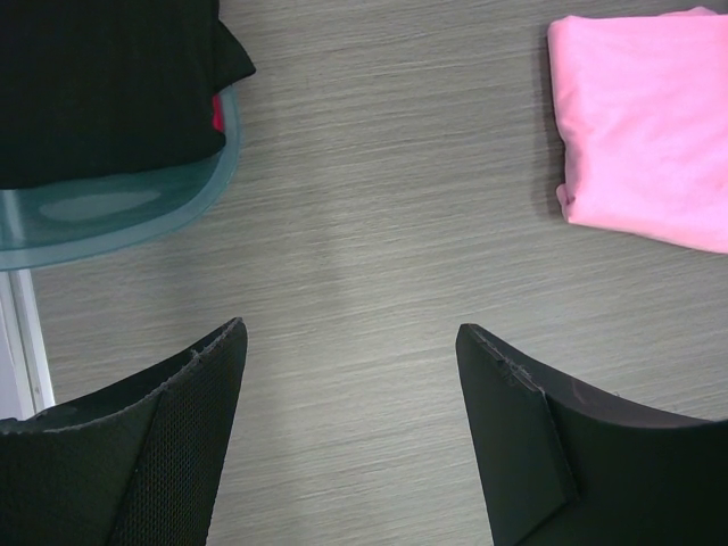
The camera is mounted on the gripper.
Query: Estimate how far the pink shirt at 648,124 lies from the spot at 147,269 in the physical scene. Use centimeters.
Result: 45.9 cm.
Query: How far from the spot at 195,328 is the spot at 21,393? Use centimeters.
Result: 16.1 cm.
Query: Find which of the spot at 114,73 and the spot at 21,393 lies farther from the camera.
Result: The spot at 21,393.
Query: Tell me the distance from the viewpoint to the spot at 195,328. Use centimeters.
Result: 39.6 cm.
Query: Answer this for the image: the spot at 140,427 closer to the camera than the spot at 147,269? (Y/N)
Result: Y.
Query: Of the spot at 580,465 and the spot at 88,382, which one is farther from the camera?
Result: The spot at 88,382.
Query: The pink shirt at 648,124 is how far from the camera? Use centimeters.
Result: 38.7 cm.
